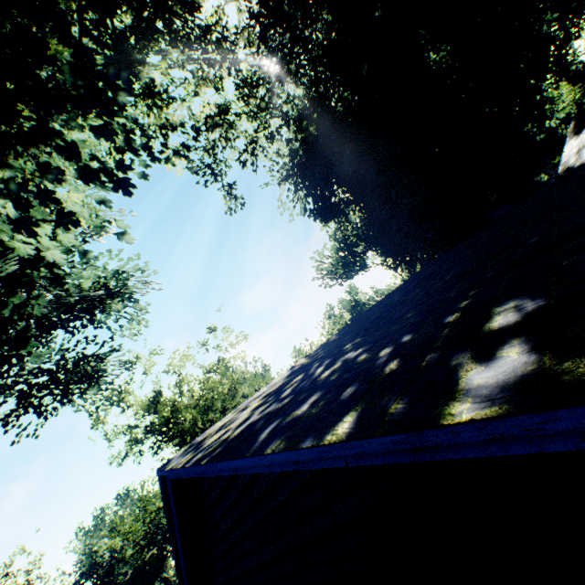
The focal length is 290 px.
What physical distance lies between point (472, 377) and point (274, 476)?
2.91 meters

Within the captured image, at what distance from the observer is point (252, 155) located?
28.9ft

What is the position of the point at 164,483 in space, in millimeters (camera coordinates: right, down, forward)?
(-2024, 3003, 4609)

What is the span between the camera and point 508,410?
1001mm

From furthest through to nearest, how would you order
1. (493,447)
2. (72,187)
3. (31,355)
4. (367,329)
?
(72,187), (31,355), (367,329), (493,447)

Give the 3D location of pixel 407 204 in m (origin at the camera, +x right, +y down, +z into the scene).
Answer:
(5.56, -4.27, 14.17)

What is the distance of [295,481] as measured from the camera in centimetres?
316

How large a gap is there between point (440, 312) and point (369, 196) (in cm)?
1411

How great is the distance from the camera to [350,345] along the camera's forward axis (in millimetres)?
4617

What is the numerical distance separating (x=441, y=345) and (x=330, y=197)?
53.9 ft

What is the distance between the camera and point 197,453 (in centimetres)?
375

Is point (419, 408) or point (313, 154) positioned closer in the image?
point (419, 408)

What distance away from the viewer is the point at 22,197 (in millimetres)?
4289

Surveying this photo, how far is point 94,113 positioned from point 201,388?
832 inches

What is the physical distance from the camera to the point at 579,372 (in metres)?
0.97

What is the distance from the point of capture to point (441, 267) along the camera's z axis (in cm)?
781

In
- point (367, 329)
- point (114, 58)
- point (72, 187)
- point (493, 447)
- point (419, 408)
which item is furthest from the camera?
point (72, 187)

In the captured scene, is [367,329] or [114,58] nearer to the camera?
[367,329]

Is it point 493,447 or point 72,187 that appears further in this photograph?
point 72,187

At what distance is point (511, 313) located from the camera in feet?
5.92

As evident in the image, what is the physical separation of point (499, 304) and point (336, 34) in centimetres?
1350

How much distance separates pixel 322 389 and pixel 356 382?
58cm

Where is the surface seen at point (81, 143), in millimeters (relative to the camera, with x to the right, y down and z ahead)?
(-4651, -3279, 6457)
